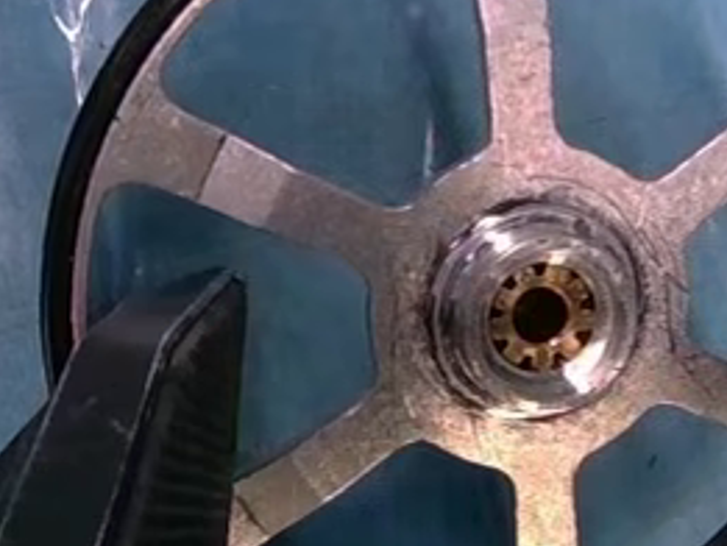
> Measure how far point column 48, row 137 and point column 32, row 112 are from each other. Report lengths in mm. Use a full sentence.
The distance from point column 48, row 137 to point column 32, row 112 is 3 mm.
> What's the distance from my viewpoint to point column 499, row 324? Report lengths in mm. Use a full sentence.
From the lens, point column 499, row 324 is about 101 mm away.
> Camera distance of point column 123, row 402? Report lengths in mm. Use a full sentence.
The camera sees point column 123, row 402 at a depth of 75 mm.
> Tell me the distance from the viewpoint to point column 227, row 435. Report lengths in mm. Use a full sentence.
Measured from the camera, point column 227, row 435 is 97 mm away.
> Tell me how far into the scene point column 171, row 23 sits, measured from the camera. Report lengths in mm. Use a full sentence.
The camera sees point column 171, row 23 at a depth of 99 mm.
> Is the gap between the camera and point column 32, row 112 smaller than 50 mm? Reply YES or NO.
NO
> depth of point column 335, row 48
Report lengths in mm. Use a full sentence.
The depth of point column 335, row 48 is 128 mm.
